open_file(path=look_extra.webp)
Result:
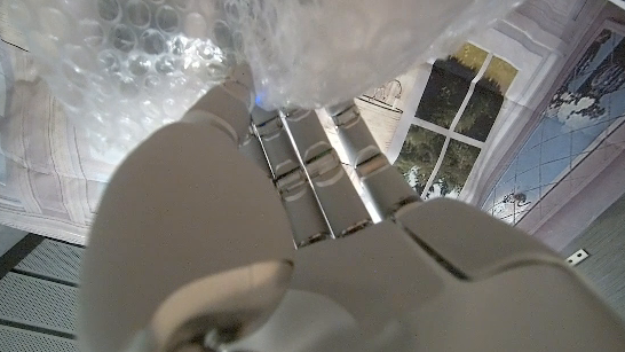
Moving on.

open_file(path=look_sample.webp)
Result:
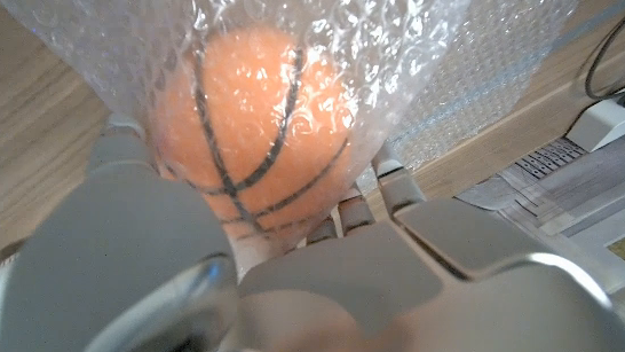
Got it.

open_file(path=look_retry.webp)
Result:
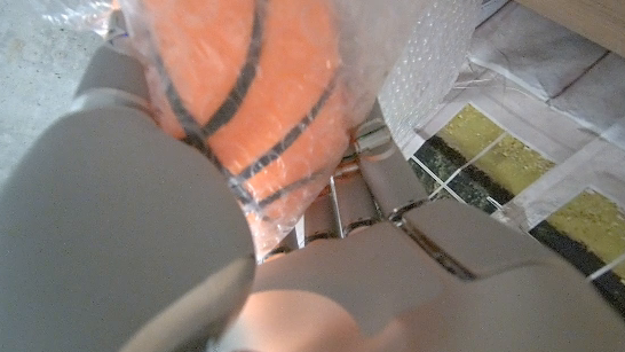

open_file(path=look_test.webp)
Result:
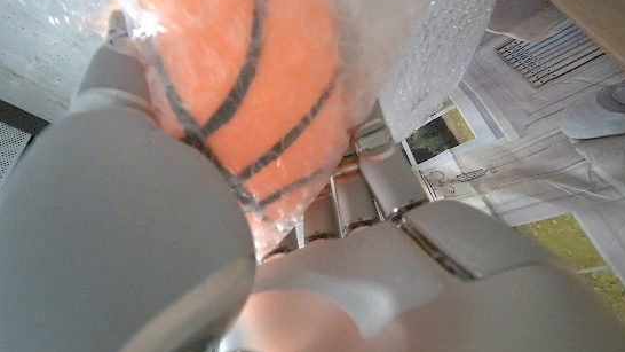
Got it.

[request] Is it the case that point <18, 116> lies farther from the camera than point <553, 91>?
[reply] yes
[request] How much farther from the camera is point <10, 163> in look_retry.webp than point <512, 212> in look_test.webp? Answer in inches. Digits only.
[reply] 7.9
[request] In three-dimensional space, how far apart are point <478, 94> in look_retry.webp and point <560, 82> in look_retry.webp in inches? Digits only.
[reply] 3.9
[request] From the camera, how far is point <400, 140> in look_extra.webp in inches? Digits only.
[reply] 17.4
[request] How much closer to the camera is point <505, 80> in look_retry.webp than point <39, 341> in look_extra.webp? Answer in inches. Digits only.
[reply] 17.1
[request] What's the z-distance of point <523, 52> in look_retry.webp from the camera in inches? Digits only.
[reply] 18.4
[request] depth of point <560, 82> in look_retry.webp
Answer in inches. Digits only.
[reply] 17.0
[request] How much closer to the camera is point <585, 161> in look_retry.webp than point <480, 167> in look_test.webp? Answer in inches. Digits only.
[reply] 5.4
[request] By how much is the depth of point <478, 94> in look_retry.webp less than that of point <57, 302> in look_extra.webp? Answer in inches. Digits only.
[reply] 20.5
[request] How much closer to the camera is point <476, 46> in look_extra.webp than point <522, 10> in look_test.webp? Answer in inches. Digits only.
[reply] 7.6
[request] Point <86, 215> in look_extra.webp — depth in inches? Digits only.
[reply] 20.2
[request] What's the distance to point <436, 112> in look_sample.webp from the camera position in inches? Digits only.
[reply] 11.6
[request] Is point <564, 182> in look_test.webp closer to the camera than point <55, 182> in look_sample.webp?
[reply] no
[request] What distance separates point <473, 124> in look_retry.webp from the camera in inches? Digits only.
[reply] 18.7
